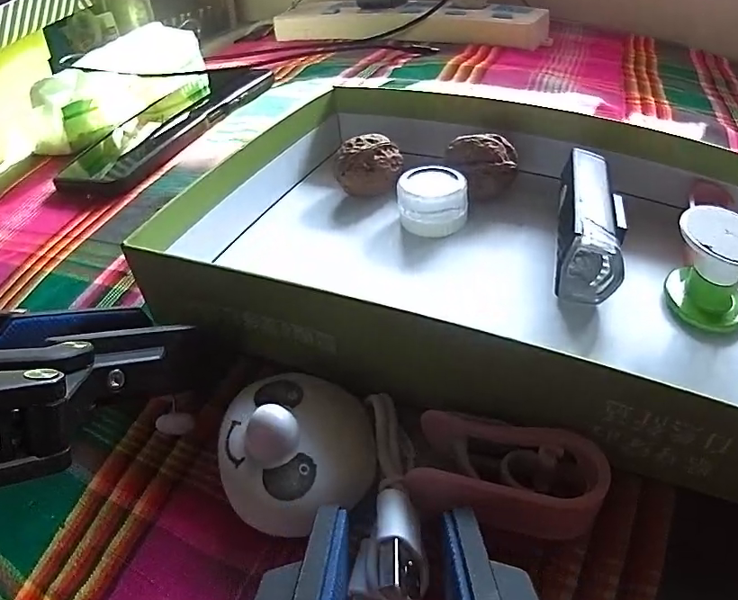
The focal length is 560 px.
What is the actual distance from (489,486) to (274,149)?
17.4cm

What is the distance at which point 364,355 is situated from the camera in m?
0.15

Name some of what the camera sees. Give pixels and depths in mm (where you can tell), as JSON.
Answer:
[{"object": "pink clip", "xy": [519, 473], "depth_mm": 126}, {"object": "clear jar", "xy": [434, 199]}, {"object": "open cardboard box", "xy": [663, 446], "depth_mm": 117}, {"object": "green-and-white spool", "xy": [713, 271], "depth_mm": 156}, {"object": "white panda-faced ball", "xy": [294, 455], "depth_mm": 126}]

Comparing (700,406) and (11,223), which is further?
(11,223)

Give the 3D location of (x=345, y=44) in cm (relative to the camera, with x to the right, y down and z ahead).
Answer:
(-2.3, -23.3, 46.6)

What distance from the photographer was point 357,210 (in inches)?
9.24

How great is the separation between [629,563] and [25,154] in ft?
1.62

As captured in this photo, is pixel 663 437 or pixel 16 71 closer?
pixel 663 437

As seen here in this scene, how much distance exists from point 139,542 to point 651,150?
0.24 m

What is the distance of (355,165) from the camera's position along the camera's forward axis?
0.23 meters

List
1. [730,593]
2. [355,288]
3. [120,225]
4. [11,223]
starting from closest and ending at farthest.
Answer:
[730,593] < [355,288] < [120,225] < [11,223]

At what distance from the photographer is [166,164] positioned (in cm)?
30.9

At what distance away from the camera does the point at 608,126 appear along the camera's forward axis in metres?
0.21

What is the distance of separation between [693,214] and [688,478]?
9.1 centimetres

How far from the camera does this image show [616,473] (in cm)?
13.1

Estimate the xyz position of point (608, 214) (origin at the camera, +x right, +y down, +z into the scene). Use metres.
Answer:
(0.081, -0.031, 0.176)

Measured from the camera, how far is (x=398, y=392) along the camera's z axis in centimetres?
15.1

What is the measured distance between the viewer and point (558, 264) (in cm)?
18.8
